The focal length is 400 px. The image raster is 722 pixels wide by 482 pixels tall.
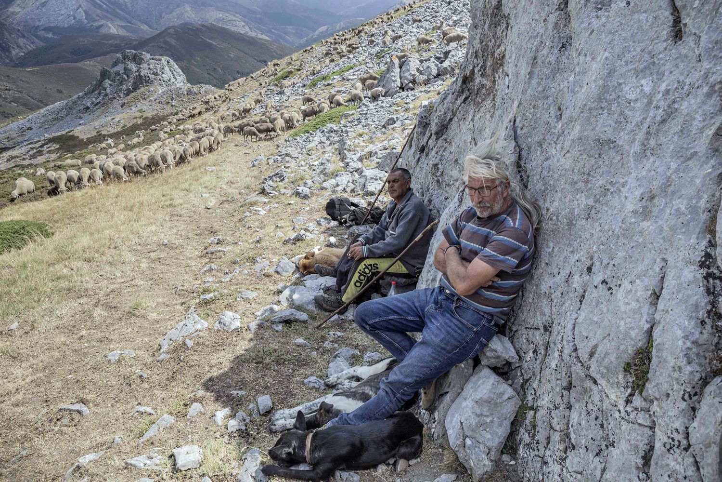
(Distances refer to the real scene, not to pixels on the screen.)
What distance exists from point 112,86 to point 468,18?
66.8m

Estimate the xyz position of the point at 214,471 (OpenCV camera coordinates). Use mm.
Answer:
(-1391, 2189, 3791)

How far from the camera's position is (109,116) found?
61.2m

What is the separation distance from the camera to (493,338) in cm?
356

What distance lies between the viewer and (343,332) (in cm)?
607

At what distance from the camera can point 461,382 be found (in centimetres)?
380

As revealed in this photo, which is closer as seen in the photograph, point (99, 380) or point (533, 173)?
point (533, 173)

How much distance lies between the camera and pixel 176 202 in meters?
13.3

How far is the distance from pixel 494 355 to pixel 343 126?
54.7 feet

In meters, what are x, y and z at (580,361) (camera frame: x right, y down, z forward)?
(1.51, 0.83, 2.74)

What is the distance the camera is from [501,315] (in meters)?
3.53

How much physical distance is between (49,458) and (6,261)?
7.81 metres

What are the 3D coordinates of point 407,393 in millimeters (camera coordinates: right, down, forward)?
(446, 1462, 3820)

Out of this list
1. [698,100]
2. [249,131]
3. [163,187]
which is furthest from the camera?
[249,131]

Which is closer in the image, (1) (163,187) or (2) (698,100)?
(2) (698,100)

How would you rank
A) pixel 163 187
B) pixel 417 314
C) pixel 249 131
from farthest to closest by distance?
pixel 249 131, pixel 163 187, pixel 417 314

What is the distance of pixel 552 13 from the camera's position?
12.5 feet

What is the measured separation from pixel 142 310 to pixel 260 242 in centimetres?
314

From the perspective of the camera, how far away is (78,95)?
73000 millimetres

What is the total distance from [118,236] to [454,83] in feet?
29.9

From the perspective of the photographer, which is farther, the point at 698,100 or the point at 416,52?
the point at 416,52

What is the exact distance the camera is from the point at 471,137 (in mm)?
5711

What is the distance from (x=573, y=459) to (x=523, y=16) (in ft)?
14.1
